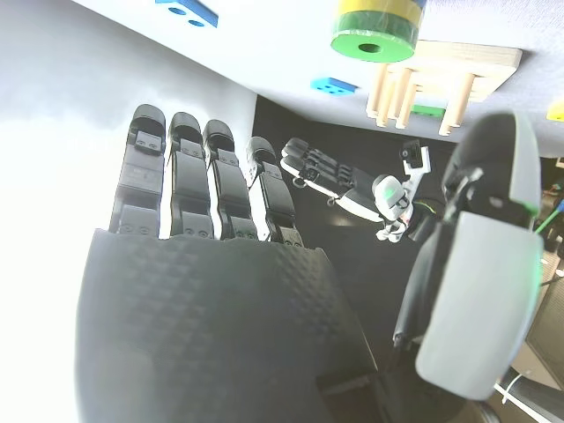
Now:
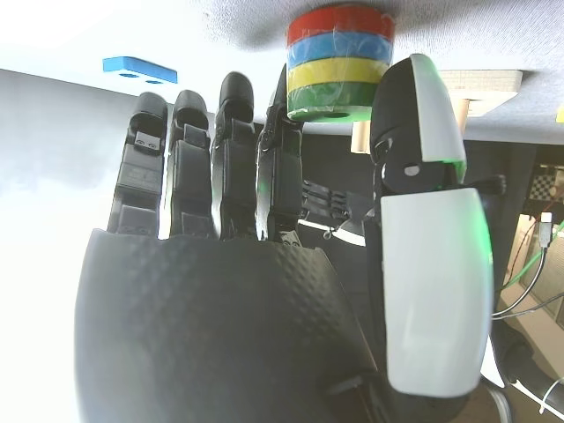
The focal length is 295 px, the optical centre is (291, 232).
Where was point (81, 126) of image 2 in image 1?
[109, 67]
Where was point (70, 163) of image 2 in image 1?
[95, 100]
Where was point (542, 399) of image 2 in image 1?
[506, 389]
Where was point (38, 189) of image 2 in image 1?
[61, 119]
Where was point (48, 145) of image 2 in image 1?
[77, 79]
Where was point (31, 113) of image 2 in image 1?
[66, 44]
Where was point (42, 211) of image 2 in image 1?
[62, 141]
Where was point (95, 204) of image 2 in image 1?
[111, 145]
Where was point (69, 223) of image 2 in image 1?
[85, 158]
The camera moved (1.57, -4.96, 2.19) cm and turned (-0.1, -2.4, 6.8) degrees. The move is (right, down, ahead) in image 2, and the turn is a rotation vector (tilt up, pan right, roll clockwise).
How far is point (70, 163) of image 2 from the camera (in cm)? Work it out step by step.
Match in image 1: (95, 100)
Lens distortion: small
Corrected for the turn = (95, 100) rotated by (0.1, 2.4, -6.8) degrees = (98, 126)
Shift in y = 126 − 163 = -37 px
Pixels from centre = 126 − 232 = -106 px
Depth = (focal length × move down − pixels from centre × move ahead) / shift = (295 × (-4.96) − (-106) × 2.19) / (-37) = (-1463.2 − (-232.14)) / (-37) = -1231.06 / (-37) = 33.3 cm
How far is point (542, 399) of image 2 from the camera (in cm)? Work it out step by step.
Match in image 1: (506, 389)
Lens distortion: too large to triangulate
Estimated depth ≈ 48.3 cm
